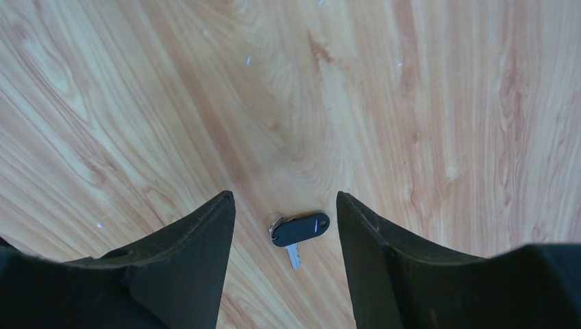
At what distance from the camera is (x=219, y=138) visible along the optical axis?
0.579ft

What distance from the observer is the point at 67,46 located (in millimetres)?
133

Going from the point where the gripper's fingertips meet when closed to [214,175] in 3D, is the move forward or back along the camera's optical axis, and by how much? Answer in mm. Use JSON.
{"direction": "forward", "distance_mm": 36}

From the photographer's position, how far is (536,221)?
14.63 inches

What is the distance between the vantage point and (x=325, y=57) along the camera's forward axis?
18.0 cm

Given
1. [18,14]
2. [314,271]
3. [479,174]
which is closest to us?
[18,14]

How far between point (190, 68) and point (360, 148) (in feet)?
0.426

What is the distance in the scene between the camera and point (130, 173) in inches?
6.54

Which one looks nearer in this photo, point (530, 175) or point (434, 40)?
point (434, 40)

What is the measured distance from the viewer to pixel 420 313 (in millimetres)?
61

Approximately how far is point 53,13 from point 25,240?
0.395 ft

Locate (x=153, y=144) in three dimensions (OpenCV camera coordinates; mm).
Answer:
(-75, -10, 165)

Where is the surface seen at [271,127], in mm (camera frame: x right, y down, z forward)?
(-10, -22, 187)

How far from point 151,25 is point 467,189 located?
30.1 centimetres

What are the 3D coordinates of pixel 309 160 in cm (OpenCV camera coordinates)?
(1.5, -0.1, 20.7)

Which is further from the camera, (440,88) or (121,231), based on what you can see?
(440,88)

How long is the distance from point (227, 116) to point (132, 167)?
2.39 inches

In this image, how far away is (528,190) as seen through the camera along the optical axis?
0.334 m

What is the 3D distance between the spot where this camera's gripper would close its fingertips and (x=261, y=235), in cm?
7.9

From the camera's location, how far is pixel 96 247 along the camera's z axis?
0.578 ft

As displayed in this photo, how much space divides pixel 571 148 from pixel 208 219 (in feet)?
1.374

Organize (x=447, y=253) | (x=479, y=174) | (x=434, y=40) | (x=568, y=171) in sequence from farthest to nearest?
(x=568, y=171) → (x=479, y=174) → (x=434, y=40) → (x=447, y=253)

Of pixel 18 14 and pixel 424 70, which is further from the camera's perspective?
pixel 424 70

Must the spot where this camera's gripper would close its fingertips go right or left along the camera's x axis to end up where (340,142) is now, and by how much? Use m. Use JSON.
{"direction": "right", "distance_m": 0.044}

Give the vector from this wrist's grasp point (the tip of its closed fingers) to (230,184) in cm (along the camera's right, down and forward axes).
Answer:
(-3.1, -0.4, 4.3)

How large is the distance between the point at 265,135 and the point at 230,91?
0.035 metres

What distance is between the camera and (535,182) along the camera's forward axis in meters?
0.332
